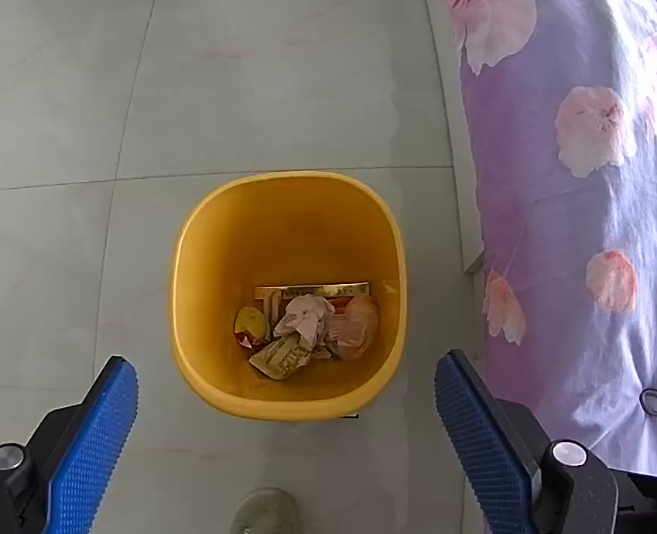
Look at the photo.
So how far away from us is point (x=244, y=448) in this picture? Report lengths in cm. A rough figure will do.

roughly 73 centimeters

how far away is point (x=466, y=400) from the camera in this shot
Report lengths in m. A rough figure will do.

roughly 0.10 meters

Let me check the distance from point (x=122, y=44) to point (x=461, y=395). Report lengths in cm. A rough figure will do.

roughly 113 centimeters

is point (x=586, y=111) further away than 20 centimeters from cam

yes

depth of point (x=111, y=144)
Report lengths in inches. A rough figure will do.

roughly 35 inches

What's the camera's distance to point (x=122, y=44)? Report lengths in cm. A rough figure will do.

roughly 95 centimeters

